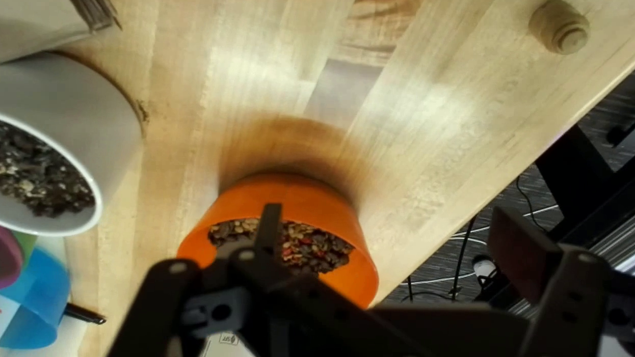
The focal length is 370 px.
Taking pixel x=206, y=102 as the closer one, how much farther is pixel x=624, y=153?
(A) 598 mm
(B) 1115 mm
B
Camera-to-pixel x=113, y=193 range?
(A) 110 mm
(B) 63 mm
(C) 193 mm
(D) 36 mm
C
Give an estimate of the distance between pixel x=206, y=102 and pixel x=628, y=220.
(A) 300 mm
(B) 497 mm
A
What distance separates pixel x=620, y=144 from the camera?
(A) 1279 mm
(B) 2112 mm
A
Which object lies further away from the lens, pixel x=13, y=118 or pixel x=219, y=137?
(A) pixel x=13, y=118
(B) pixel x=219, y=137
B
